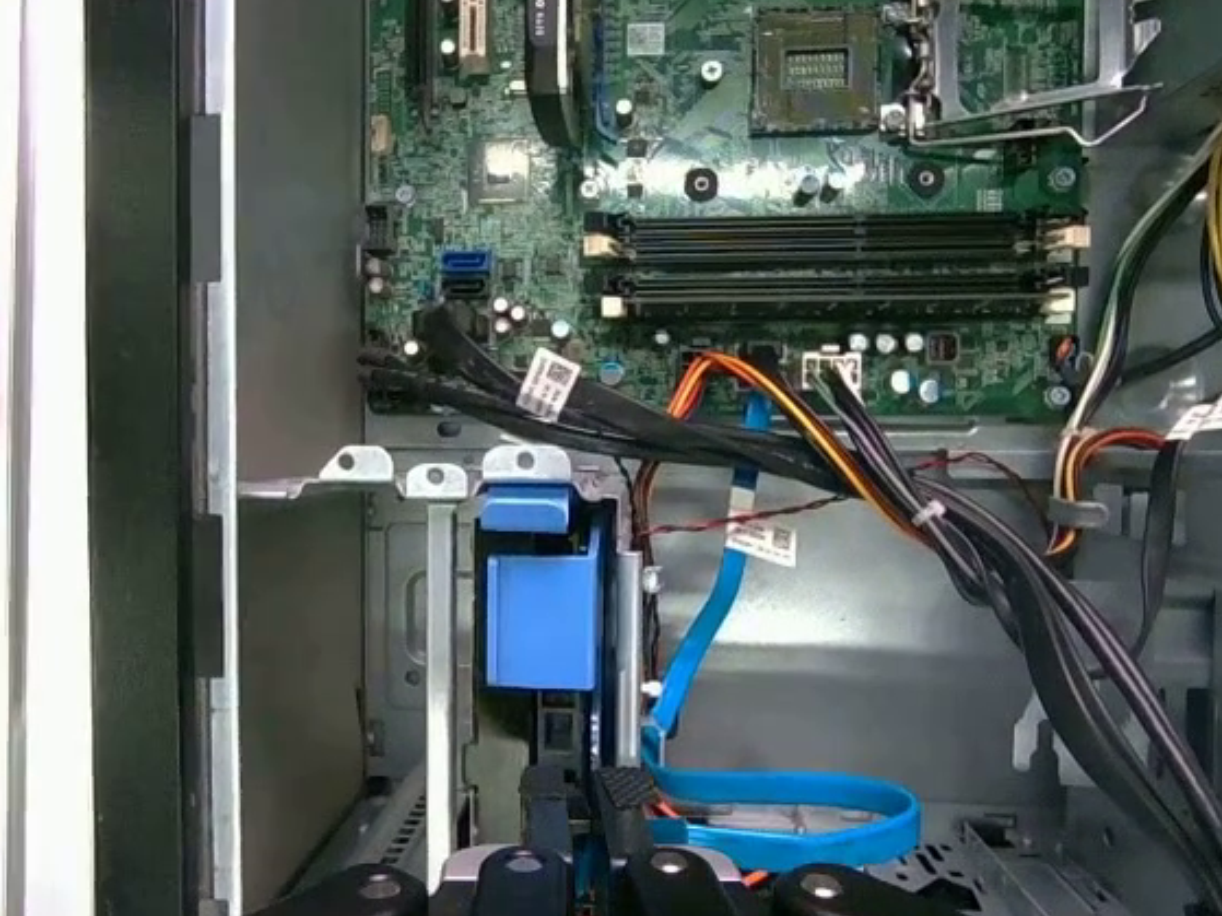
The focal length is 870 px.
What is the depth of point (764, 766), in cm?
32.6
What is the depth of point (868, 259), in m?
0.289
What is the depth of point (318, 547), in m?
0.283
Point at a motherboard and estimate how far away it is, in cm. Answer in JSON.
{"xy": [654, 149], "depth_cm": 30.6}
